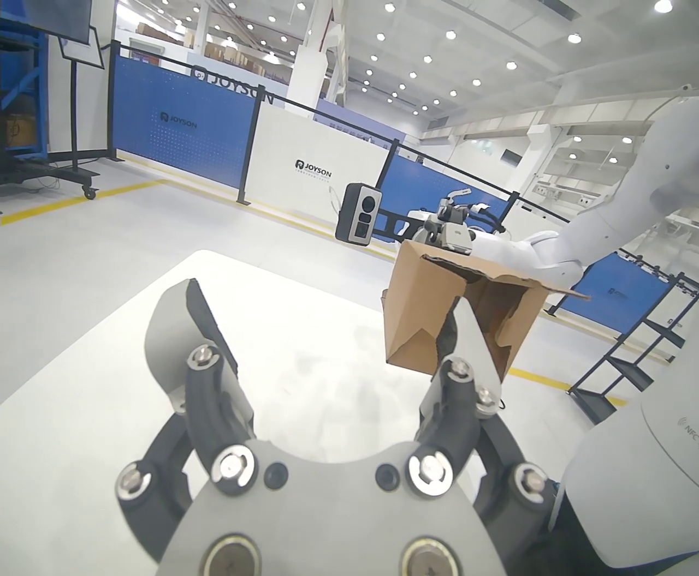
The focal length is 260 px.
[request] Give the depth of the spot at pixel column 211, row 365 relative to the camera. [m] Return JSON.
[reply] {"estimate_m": 0.079}
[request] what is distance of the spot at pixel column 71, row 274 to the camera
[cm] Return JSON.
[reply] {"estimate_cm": 121.6}
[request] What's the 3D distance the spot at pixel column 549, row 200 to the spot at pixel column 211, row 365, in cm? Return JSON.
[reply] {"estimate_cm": 605.8}
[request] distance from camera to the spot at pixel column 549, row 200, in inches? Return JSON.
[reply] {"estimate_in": 175.0}
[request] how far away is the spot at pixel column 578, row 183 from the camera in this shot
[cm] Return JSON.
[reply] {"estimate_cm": 429.2}
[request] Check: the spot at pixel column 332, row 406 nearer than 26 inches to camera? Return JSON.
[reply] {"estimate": true}
